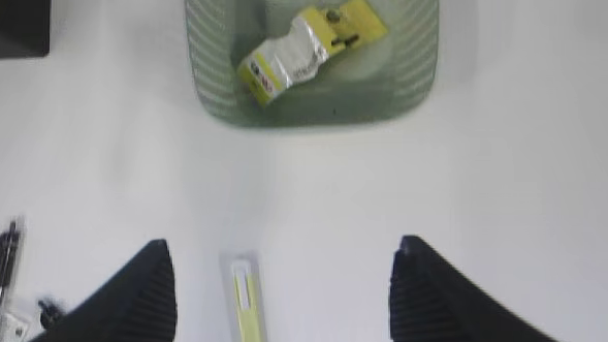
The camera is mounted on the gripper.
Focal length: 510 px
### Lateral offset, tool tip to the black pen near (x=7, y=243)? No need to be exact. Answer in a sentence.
Compared with the fingertips, the black pen near (x=7, y=243) sits off to the side by 20 centimeters to the left.

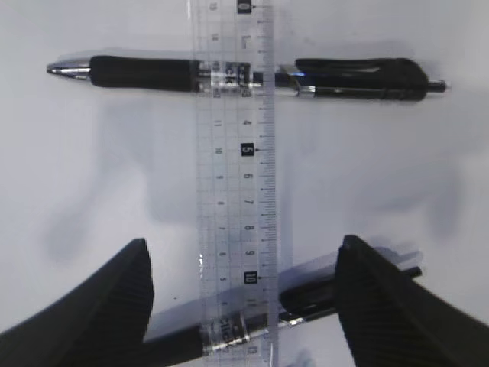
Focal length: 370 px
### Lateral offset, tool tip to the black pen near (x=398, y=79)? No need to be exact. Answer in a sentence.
Compared with the fingertips, the black pen near (x=398, y=79) sits off to the side by 6 centimeters to the right.

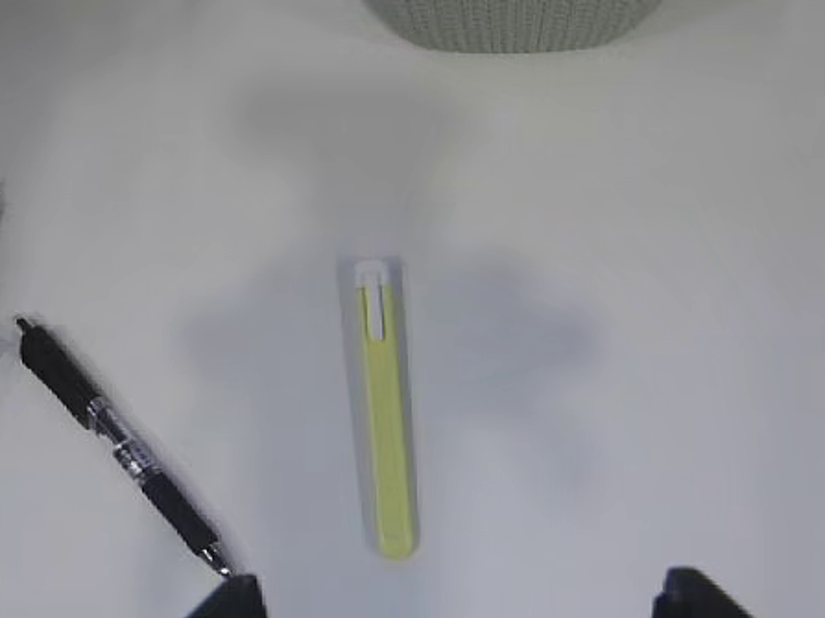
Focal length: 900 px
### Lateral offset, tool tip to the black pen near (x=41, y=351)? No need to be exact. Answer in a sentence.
Compared with the fingertips, the black pen near (x=41, y=351) sits off to the side by 17 centimeters to the left.

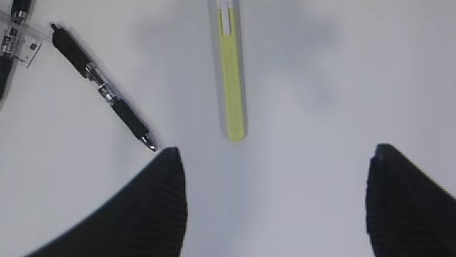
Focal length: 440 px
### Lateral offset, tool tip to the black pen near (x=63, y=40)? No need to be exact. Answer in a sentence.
Compared with the fingertips, the black pen near (x=63, y=40) sits off to the side by 18 centimeters to the left.

